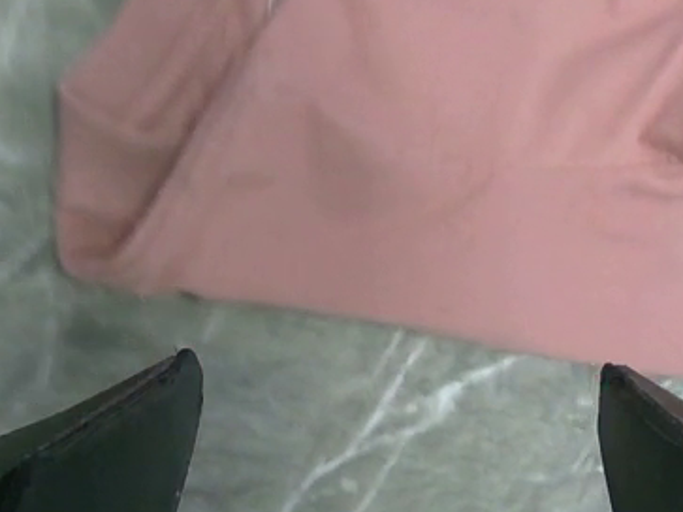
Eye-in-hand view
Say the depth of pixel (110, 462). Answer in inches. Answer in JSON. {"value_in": 4}
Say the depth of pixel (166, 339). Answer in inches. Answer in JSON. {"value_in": 10}
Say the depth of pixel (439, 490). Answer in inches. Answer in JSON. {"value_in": 12}
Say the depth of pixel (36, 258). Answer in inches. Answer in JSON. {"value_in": 9}
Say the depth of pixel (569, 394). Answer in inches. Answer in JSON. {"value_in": 14}
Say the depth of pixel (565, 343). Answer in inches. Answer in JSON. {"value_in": 13}
